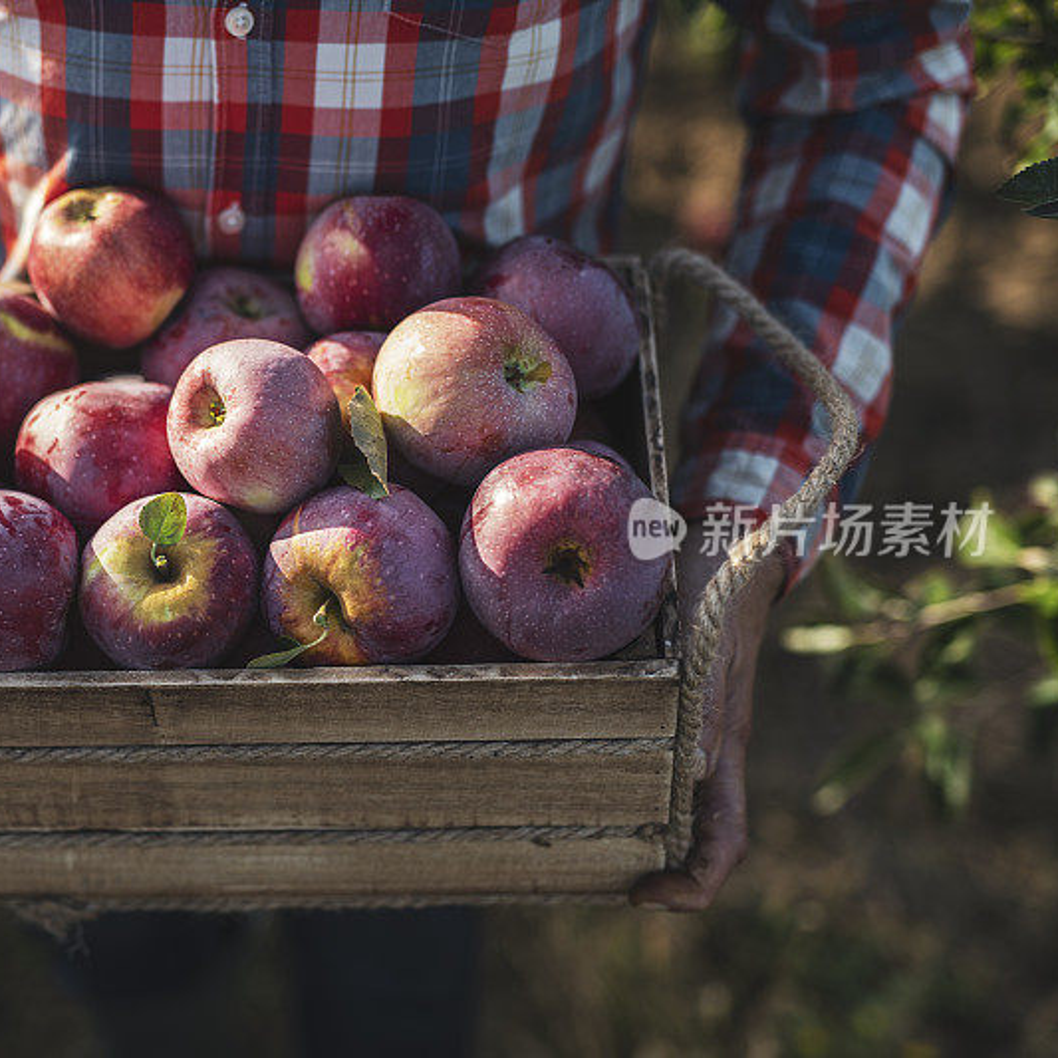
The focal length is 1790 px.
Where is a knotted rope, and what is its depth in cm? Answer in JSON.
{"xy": [757, 538], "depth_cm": 70.0}
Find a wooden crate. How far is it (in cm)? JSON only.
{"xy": [247, 767], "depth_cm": 72.7}
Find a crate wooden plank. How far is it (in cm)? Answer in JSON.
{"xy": [233, 707], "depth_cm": 69.8}
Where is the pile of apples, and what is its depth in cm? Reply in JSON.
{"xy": [239, 449], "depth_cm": 70.4}
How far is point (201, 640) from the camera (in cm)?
70.3
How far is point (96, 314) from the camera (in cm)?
79.5
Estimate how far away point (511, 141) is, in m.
0.808
